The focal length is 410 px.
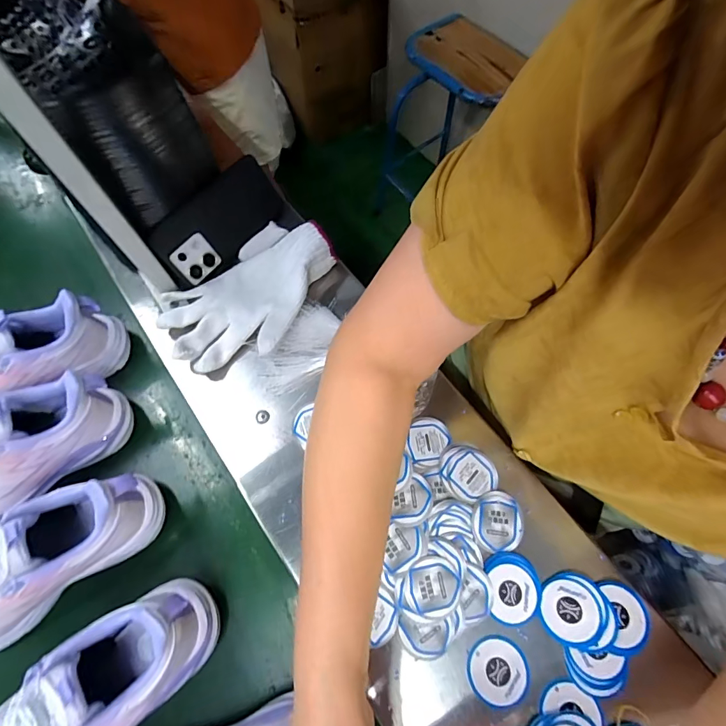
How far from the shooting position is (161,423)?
0.45 m

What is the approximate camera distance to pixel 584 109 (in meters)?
0.15

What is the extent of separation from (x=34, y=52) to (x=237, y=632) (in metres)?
0.82

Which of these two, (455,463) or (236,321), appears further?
(236,321)

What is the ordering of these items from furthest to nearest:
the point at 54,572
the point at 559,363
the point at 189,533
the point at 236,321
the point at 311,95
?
the point at 311,95
the point at 236,321
the point at 189,533
the point at 54,572
the point at 559,363

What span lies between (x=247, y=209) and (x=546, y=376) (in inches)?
15.62

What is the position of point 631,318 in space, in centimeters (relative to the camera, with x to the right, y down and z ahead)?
(14.2, -2.4, 21.4)

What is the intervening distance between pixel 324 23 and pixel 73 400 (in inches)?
56.05

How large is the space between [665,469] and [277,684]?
0.36m

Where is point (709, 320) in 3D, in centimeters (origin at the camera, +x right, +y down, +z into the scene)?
(17.3, -2.1, 20.3)

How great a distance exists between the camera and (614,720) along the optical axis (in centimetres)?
31.8

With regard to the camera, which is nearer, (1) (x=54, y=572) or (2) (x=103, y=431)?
(1) (x=54, y=572)

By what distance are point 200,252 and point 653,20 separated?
44.5 cm

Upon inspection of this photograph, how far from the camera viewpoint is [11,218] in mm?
582

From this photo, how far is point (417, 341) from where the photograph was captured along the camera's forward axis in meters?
0.25

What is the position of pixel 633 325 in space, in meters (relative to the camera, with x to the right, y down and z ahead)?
(0.146, -0.020, 0.219)

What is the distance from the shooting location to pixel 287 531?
37.9 cm

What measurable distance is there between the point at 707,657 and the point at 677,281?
0.66m

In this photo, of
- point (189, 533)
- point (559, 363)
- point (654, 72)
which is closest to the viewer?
point (654, 72)

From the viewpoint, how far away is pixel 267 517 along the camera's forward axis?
0.39 metres

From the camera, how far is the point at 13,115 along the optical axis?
0.28m

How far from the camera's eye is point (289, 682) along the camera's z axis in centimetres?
35.6
